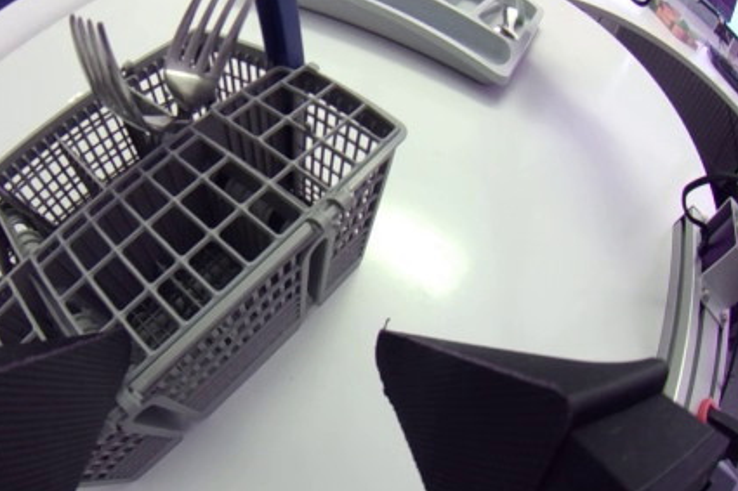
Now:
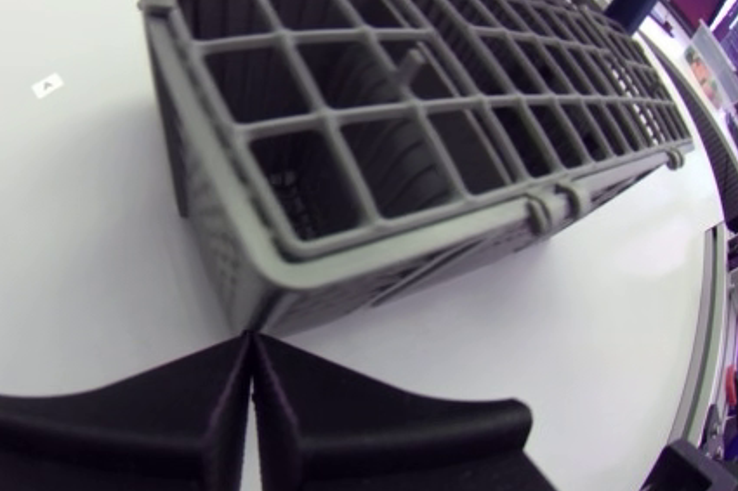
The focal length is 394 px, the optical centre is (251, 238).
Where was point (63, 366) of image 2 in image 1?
out of view
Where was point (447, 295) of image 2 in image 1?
[204, 422]
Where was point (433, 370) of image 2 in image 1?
[189, 481]
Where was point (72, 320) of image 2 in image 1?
out of view
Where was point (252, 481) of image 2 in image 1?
out of view
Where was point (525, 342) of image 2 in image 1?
[297, 458]
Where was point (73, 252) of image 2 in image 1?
out of view
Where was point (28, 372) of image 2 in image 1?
out of view
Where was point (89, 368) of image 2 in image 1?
out of view
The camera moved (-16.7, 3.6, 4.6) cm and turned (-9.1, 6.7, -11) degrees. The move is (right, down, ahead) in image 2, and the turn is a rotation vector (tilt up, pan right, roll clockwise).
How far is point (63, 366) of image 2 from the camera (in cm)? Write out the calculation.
Match in image 1: out of view, so can't triangulate
Estimated depth ≈ 14.9 cm
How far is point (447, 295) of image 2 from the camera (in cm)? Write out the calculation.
Match in image 1: (204, 422)
Lens distortion: too large to triangulate
Estimated depth ≈ 17.7 cm
